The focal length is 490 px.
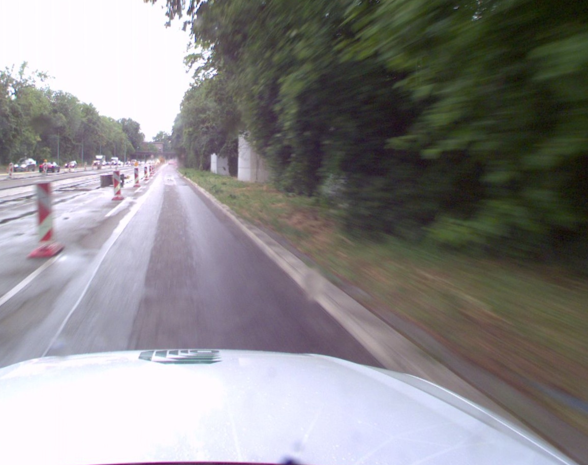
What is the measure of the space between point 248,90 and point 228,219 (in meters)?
3.99

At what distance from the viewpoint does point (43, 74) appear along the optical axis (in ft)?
211

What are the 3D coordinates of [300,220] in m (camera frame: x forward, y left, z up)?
(11.68, -0.05, 0.30)

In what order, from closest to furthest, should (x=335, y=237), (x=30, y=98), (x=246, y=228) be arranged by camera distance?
(x=335, y=237), (x=246, y=228), (x=30, y=98)

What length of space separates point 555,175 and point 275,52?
16.1 ft

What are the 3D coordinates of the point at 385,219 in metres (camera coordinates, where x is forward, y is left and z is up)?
(8.98, -1.43, 0.25)

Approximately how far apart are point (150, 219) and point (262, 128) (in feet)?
15.5

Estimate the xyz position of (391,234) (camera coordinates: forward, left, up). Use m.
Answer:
(8.89, -1.48, 0.01)

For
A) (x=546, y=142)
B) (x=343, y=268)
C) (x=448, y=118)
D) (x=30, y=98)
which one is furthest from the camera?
(x=30, y=98)

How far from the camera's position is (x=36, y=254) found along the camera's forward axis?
24.7ft

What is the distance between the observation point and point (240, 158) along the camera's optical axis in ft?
128

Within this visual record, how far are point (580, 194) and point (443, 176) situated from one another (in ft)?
6.21

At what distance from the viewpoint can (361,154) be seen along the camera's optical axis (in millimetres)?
8818

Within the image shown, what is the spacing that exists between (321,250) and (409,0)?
4461 millimetres

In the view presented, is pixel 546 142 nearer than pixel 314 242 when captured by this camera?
Yes

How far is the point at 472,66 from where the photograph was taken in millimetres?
5946

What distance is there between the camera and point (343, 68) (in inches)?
321

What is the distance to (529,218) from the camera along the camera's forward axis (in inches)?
253

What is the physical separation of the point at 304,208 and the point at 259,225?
9.94 feet

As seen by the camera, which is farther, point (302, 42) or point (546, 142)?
point (302, 42)

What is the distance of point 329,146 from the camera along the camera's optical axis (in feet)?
28.7

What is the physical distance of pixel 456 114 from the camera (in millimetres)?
7374

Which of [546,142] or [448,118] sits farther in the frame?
[448,118]
